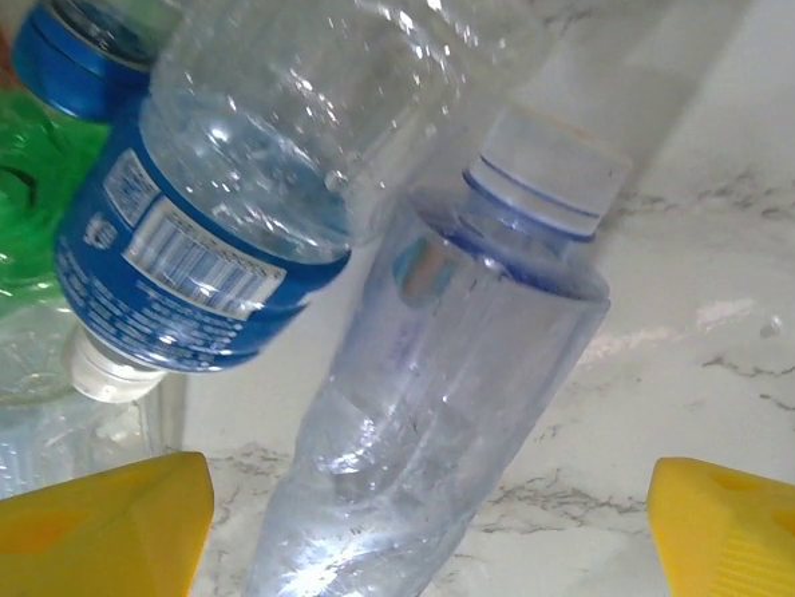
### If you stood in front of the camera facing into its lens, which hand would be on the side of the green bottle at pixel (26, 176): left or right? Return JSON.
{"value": "right"}

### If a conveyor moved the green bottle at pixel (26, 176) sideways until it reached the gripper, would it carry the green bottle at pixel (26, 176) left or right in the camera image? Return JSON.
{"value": "right"}

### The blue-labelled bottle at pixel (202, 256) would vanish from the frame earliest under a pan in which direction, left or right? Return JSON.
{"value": "right"}

